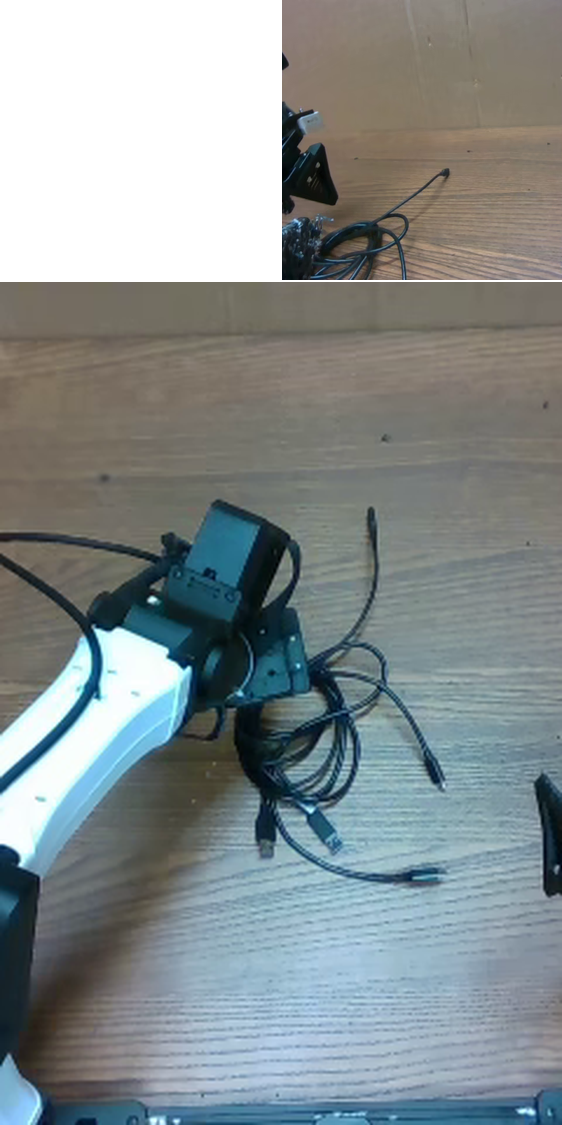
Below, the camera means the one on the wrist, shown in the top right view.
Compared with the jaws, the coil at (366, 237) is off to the left.
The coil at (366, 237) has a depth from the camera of 14 in.
